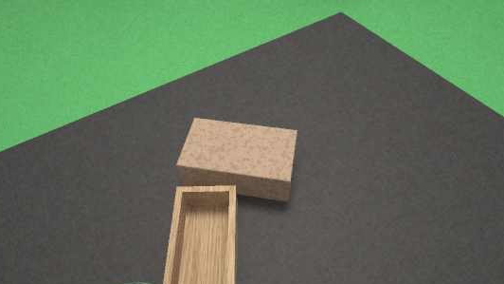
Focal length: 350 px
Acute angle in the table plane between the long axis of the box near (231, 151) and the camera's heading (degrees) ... 78
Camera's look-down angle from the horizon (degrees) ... 51
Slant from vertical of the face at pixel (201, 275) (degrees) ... 90
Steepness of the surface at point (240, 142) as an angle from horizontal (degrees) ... 0
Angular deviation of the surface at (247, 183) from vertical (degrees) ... 0
